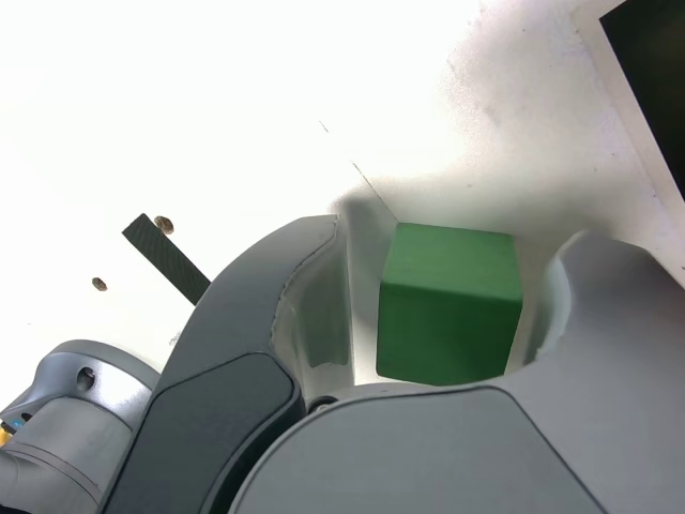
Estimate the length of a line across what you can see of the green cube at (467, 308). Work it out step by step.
Physical size ≈ 3.9 cm
Edge pixels: (379, 299), (519, 314)
Apparent size = √((519 − 379)² + (314 − 299)²) = 141 px
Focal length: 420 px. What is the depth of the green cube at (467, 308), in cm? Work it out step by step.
Distance = focal length × physical size ÷ apparent size = 420 × 3.9 ÷ 141 = 11.6 cm
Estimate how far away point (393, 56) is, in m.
0.12
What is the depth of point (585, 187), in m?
0.13
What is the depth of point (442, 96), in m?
0.13
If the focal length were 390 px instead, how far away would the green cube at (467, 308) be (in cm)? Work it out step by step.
Distance = focal length × physical size ÷ apparent size = 390 × 3.9 ÷ 141 = 10.8 cm
